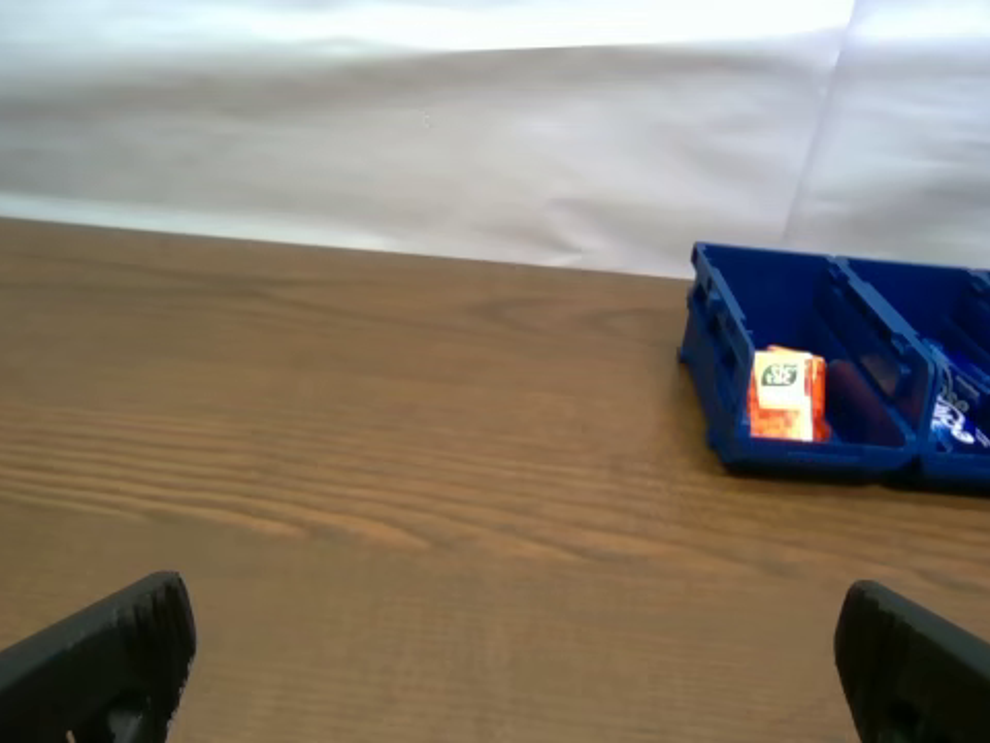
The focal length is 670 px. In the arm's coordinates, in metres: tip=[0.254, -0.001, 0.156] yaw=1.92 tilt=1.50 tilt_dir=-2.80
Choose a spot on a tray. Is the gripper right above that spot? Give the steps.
Tray: pixel (722, 393)
Going straight down, the gripper lands: below the image
Offset right in the image ~ 0.122 m
Offset up in the image ~ 0.268 m
Image right, in the arm's axes = (cos(yaw), sin(yaw)) = (cos(1.92), sin(1.92)) = (-0.342, 0.940)
Image up, in the arm's axes = (-sin(yaw), cos(yaw)) = (-0.940, -0.342)
Move = offset right * image right + offset up * image up = 0.122 * (-0.342, 0.940) + 0.268 * (-0.940, -0.342) = (-0.294, 0.023) m
New position = tip + move = (0.254, -0.001) + (-0.294, 0.023) = (-0.040, 0.022) m
Length of the move = sqrt((-0.294)**2 + 0.023**2) = 0.295 m
Lined up (within 0.02 m)? 0.295 >= 0.02, so no
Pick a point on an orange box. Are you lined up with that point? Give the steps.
Orange box: pixel (788, 393)
Going straight down, the gripper lands: below the image
Offset right in the image ~ 0.156 m
Offset up in the image ~ 0.262 m
Image right, in the arm's axes = (cos(yaw), sin(yaw)) = (cos(1.92), sin(1.92)) = (-0.342, 0.940)
Image up, in the arm's axes = (-sin(yaw), cos(yaw)) = (-0.940, -0.342)
Move = offset right * image right + offset up * image up = 0.156 * (-0.342, 0.940) + 0.262 * (-0.940, -0.342) = (-0.300, 0.057) m
New position = tip + move = (0.254, -0.001) + (-0.300, 0.057) = (-0.046, 0.056) m
Length of the move = sqrt((-0.300)**2 + 0.057**2) = 0.305 m
Lined up (within 0.02 m)? 0.305 >= 0.02, so no
